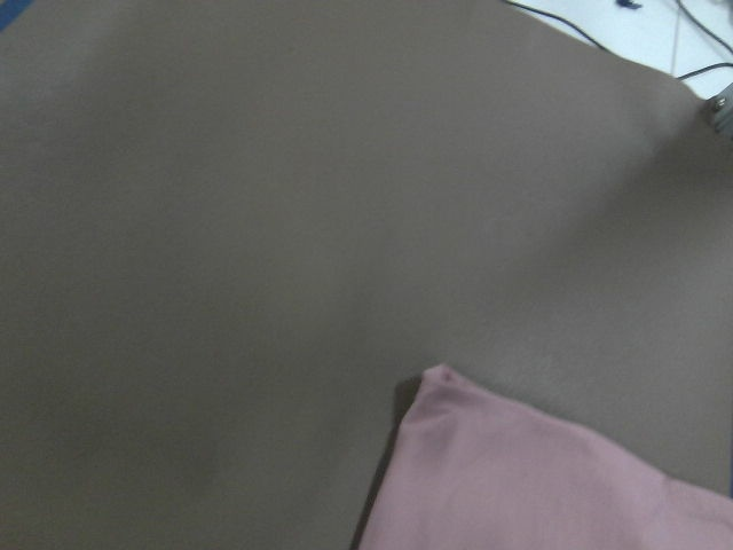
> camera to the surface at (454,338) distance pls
24.5 centimetres
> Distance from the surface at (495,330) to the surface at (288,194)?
11.8 centimetres
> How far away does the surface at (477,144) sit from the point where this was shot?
30.4 centimetres
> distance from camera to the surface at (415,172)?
28.3 centimetres
